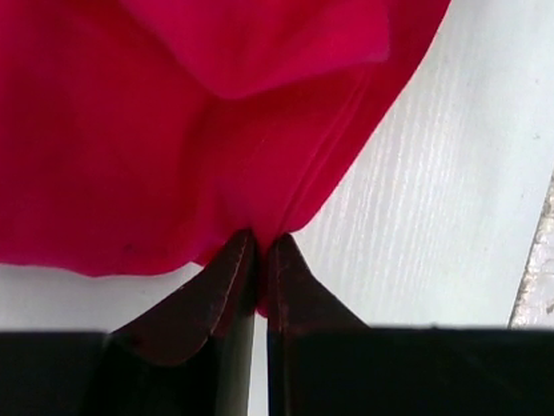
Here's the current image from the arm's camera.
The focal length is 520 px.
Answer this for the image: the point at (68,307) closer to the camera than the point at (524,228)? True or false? True
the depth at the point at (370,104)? 174 millimeters
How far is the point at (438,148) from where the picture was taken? 207 millimeters
